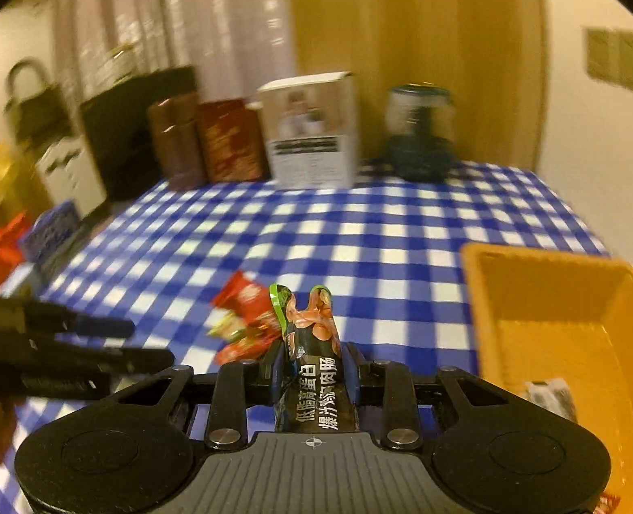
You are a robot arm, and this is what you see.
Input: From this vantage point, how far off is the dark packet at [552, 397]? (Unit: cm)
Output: 15
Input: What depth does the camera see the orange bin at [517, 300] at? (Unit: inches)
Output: 9
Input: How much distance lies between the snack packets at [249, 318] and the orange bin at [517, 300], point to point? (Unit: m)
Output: 0.24
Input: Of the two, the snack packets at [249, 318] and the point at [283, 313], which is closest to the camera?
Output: point at [283, 313]
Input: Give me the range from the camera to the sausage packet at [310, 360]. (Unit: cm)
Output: 12
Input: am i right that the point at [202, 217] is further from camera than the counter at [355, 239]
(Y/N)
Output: Y
